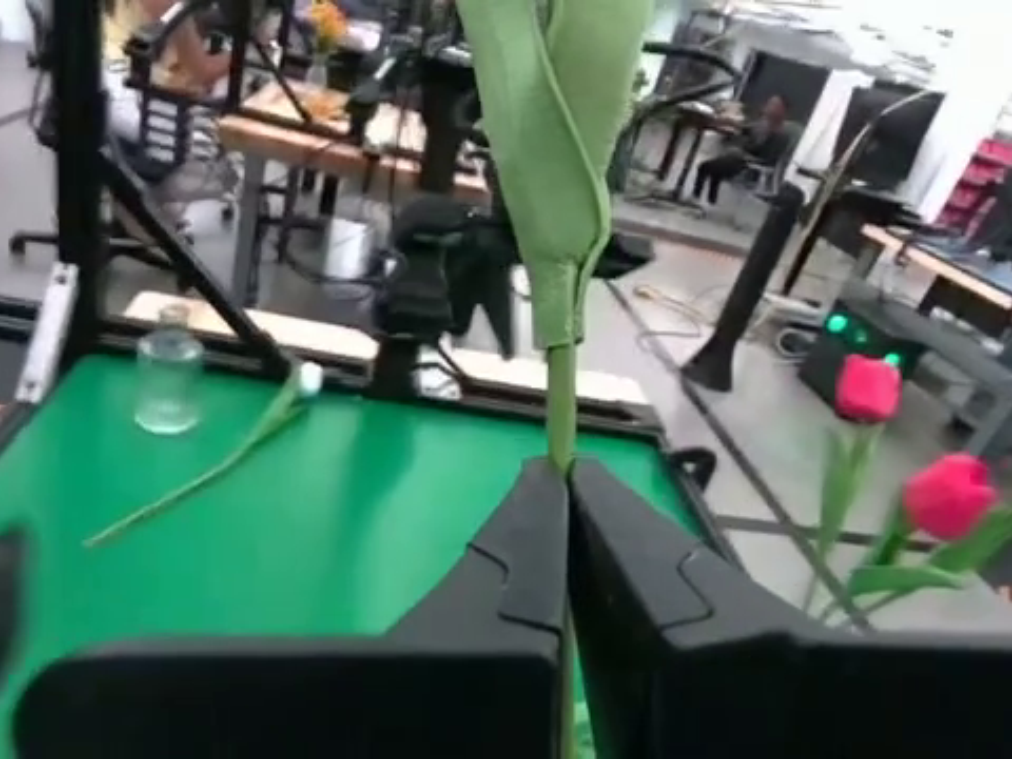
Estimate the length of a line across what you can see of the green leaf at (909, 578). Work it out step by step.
Real span ≈ 6.9 cm
Edge pixels: (850, 581), (959, 576)
Span in pixels = sqrt((959 - 850)^2 + (581 - 576)^2) = 109 px
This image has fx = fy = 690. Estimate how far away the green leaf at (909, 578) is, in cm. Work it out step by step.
Depth = focal length * real span / span in pixels = 690 * 6.9 / 109 = 43.7 cm
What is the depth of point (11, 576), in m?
0.16
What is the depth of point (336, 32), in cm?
254.0
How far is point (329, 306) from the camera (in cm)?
268.4
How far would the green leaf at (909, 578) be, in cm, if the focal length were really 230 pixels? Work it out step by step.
Depth = focal length * real span / span in pixels = 230 * 6.9 / 109 = 14.6 cm
